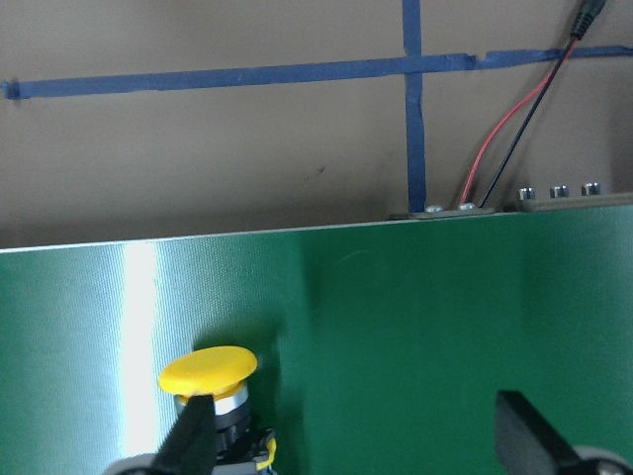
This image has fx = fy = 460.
What's the hand-relative offset to the yellow button @ (214,370)? Roughly is fine.
6 centimetres to the left, 0 centimetres up, 3 centimetres forward

